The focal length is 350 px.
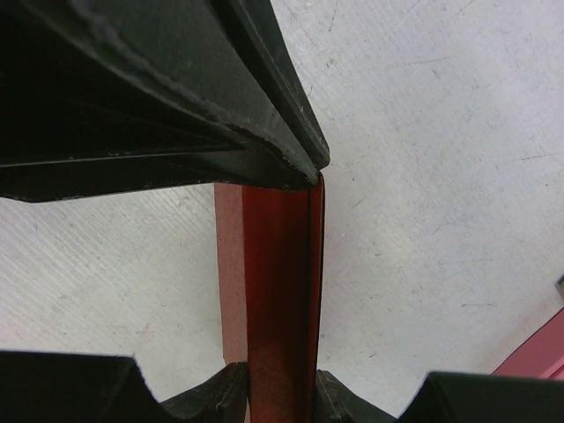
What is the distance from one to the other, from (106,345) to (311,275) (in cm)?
17.2

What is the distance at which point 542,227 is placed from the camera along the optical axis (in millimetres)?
222

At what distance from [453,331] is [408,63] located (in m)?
0.18

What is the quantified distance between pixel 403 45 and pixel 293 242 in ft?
0.45

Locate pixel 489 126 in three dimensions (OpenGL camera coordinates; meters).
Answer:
(0.122, 0.049, -0.200)

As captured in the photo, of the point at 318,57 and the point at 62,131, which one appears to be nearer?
the point at 62,131

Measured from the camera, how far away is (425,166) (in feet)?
0.67

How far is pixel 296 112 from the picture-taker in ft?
0.25

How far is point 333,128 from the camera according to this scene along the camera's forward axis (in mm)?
192

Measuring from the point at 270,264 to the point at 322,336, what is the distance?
138 mm

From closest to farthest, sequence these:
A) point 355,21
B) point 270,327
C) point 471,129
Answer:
point 270,327, point 355,21, point 471,129

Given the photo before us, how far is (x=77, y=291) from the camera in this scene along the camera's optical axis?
0.21 meters

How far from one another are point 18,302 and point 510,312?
31.7 centimetres

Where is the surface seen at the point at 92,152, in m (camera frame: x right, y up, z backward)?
(-0.037, 0.011, -0.068)

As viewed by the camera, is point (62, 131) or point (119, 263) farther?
point (119, 263)

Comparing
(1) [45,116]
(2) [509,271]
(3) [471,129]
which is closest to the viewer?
(1) [45,116]

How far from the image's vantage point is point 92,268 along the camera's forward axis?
20.3 centimetres

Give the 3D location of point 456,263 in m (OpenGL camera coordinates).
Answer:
(0.114, -0.034, -0.223)

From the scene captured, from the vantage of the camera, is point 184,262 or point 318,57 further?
point 184,262

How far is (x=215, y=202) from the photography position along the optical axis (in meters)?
0.19

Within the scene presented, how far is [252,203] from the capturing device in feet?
0.34

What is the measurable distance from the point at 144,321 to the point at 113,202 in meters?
0.08

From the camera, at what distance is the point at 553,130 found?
0.20 metres
